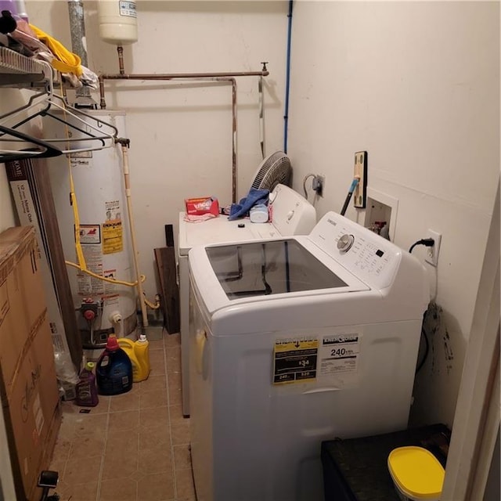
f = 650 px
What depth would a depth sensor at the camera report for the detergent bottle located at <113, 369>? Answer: The camera is 2.91m from the detergent bottle located at <113, 369>.
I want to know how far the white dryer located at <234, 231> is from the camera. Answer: It's 2.89m away.
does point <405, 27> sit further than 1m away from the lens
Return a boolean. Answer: true
